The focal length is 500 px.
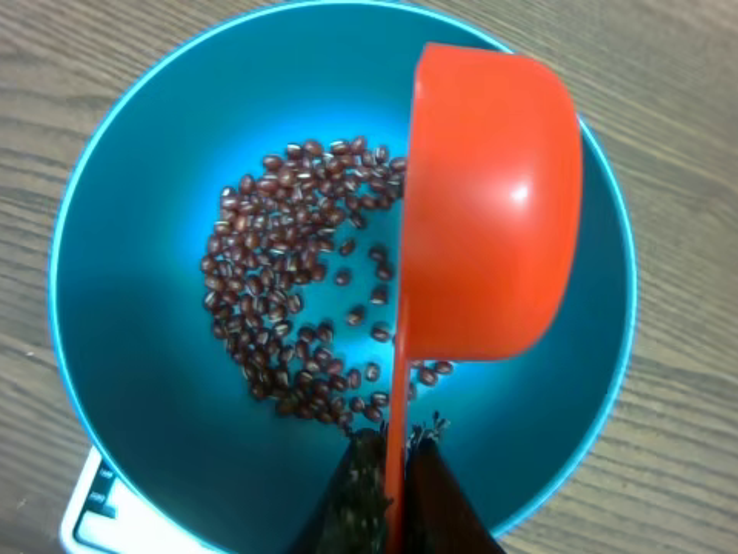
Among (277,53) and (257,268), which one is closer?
(277,53)

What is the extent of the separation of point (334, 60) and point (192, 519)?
140mm

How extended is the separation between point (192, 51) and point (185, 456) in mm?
118

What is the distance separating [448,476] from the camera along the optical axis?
0.237 feet

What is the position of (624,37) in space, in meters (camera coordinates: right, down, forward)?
(0.140, -0.131, 0.261)

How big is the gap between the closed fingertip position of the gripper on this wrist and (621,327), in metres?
0.09

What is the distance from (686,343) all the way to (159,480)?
253 mm

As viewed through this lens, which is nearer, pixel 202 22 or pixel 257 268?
pixel 257 268

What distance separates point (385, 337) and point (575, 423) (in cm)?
8.6

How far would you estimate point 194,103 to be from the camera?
0.508ft

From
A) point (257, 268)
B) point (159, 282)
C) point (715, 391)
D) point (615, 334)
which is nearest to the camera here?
point (615, 334)

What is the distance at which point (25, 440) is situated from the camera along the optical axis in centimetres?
23.0

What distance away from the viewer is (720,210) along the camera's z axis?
0.26 metres

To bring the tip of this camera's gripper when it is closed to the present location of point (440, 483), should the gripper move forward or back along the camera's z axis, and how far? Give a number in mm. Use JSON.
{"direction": "back", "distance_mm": 26}

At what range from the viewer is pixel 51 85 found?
0.24 metres

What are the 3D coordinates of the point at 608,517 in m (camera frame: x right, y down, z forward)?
(0.122, 0.122, 0.244)

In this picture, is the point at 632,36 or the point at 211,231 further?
the point at 632,36

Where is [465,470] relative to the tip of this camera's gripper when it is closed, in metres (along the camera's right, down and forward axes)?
(0.026, 0.032, 0.074)

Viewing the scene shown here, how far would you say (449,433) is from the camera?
189 millimetres

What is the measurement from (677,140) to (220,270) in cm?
24.5

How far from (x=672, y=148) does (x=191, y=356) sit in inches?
10.25

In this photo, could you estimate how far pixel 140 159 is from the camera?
0.502 feet

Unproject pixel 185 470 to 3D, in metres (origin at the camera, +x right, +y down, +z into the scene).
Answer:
(-0.054, 0.057, 0.152)

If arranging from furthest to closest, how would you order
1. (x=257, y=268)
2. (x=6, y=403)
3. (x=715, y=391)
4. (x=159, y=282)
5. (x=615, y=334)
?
1. (x=715, y=391)
2. (x=6, y=403)
3. (x=257, y=268)
4. (x=159, y=282)
5. (x=615, y=334)

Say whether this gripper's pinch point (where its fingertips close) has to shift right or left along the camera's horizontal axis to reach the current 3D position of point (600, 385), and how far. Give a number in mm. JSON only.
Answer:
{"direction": "right", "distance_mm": 63}

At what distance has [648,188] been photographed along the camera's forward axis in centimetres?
25.6

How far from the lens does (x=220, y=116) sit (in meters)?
0.17
